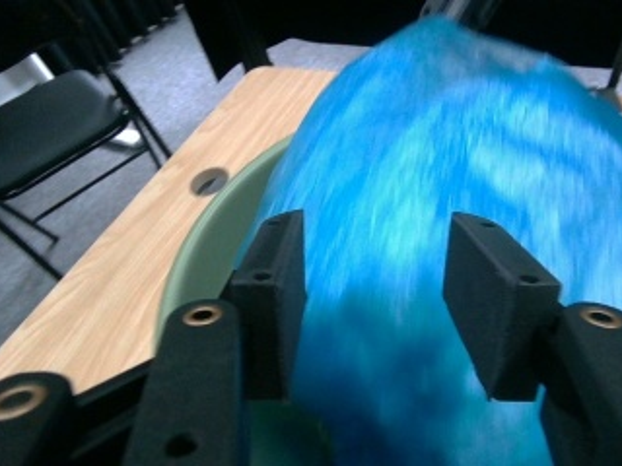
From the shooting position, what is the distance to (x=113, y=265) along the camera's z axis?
18.80 inches

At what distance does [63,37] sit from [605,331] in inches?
42.43

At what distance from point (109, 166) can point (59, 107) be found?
0.557 metres

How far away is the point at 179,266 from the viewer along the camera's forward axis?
0.595ft

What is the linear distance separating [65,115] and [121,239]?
0.764 metres

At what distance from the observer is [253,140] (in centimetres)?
56.2

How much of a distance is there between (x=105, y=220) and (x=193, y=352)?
1.570 metres

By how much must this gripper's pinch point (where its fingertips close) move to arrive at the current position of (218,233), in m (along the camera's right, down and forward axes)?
(-0.060, -0.007, 0.089)

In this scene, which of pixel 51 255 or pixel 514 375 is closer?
pixel 514 375

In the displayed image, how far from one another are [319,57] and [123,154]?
87.3 centimetres

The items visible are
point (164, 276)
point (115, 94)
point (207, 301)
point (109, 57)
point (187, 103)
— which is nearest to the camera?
point (207, 301)

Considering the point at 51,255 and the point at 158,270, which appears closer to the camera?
the point at 158,270

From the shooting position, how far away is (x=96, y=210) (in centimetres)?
152.7

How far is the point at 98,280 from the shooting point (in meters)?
0.468

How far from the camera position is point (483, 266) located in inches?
3.26

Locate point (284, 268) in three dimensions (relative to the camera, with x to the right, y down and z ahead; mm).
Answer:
(-5, 7, 80)

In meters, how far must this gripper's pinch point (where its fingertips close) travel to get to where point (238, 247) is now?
0.113

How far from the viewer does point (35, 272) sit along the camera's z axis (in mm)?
1404

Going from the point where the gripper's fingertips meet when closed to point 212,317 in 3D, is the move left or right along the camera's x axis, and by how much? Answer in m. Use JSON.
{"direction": "left", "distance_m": 0.033}

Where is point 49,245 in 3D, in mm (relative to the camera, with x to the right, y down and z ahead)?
(-874, 42, 1467)

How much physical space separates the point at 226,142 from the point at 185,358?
0.538 metres

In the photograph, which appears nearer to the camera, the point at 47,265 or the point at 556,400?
the point at 556,400

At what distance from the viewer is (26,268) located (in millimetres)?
1423

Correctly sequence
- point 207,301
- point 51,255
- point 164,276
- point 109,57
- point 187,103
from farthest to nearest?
point 109,57, point 187,103, point 51,255, point 164,276, point 207,301

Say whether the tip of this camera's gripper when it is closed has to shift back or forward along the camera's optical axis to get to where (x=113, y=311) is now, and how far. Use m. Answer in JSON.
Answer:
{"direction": "forward", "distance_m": 0.323}

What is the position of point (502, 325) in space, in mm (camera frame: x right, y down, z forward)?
(34, 17, 74)

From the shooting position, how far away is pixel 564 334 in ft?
0.214
